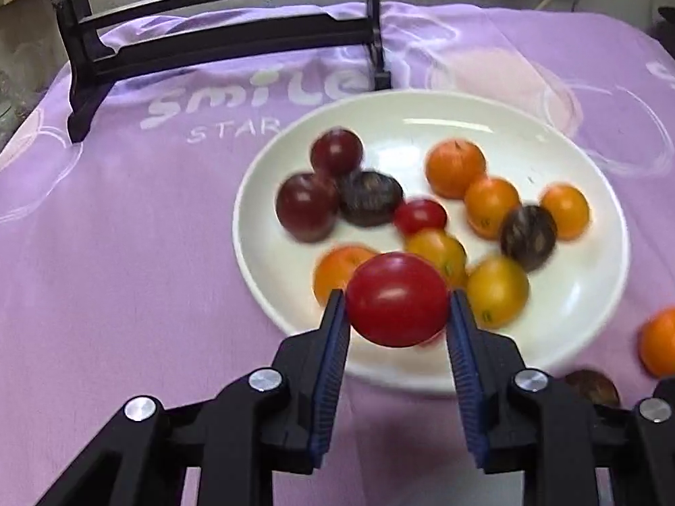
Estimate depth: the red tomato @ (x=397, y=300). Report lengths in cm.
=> approximately 11.1 cm
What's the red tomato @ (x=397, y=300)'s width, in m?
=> approximately 0.029 m
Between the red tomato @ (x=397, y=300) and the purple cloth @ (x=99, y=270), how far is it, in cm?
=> approximately 25.1 cm
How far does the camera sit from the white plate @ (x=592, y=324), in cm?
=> approximately 19.5 cm
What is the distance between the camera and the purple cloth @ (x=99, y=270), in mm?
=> approximately 241 mm
